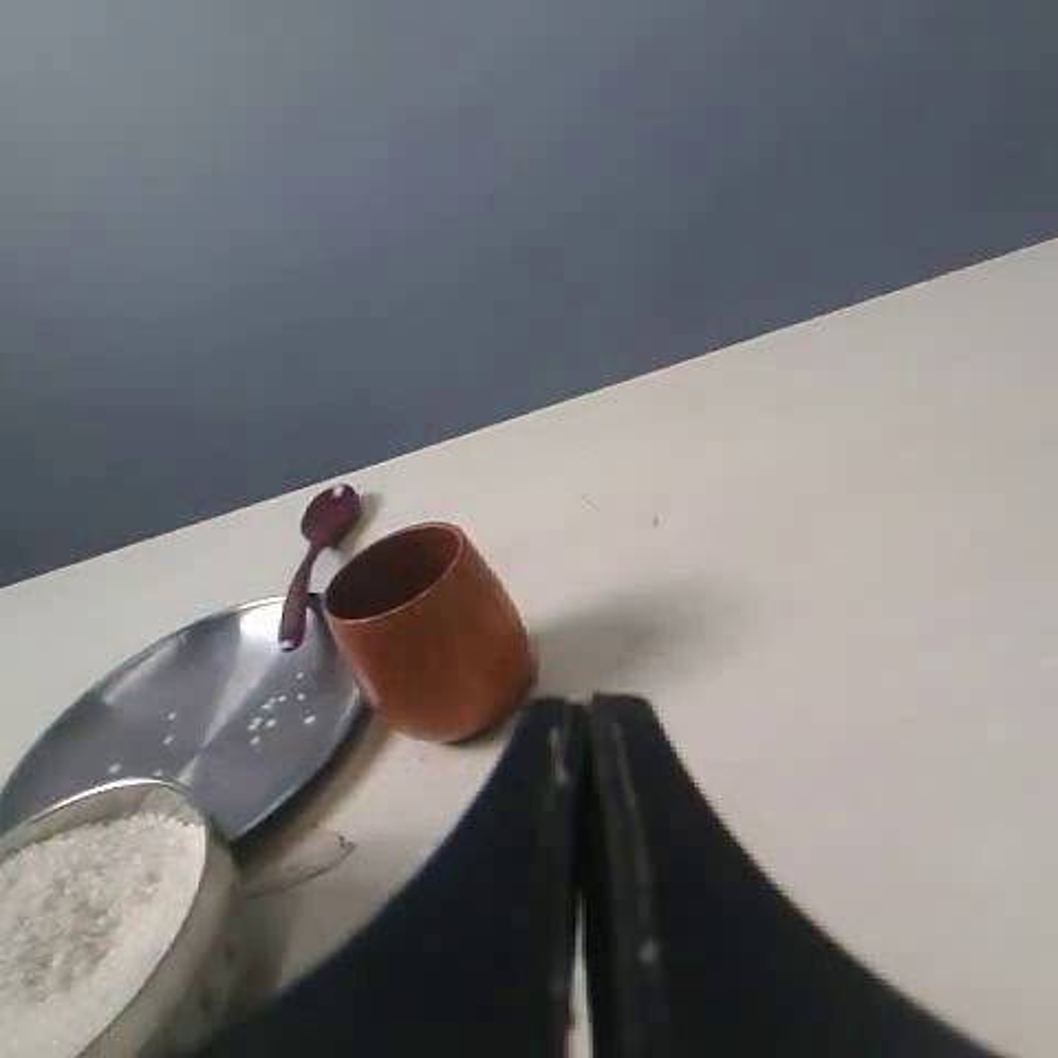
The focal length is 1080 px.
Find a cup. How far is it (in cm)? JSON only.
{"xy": [419, 616], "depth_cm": 42.4}
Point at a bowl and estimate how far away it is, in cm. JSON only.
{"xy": [190, 992], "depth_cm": 34.2}
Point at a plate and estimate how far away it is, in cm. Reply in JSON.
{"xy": [219, 715], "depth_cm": 55.5}
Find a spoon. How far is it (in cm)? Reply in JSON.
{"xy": [338, 508], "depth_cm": 69.0}
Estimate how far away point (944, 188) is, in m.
0.87
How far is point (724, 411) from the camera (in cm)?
62.6
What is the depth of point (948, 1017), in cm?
29.5
